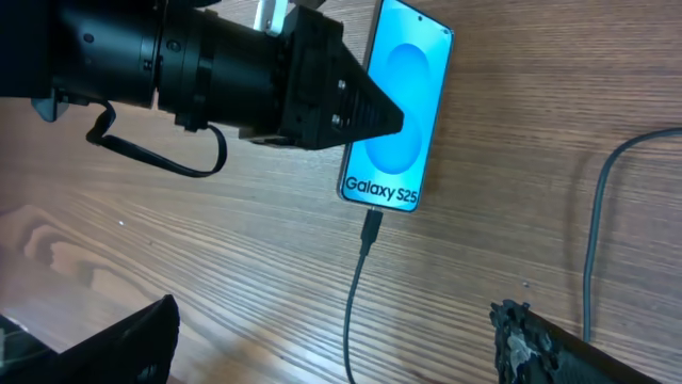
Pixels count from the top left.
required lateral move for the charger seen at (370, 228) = Right.
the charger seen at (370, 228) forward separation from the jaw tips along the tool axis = 182 millimetres.
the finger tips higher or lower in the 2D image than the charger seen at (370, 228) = Lower.
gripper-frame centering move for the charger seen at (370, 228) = Right by 26 millimetres, down by 80 millimetres.
